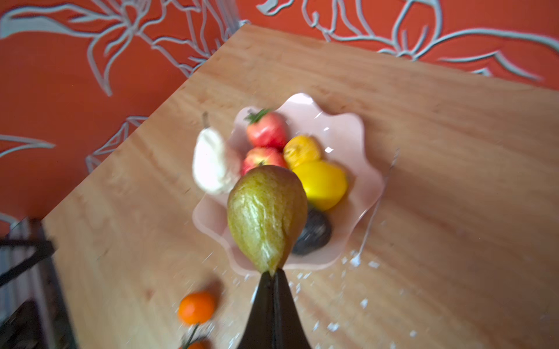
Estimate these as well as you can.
* **the pear at column 266, row 202 compared to the pale pink fruit bowl, nearer:** pear
* **true width of the pear at column 266, row 202 (centimetres):** 4.1
* **measured depth of the dark round fruit at column 315, row 236 (centimetres):** 19.0
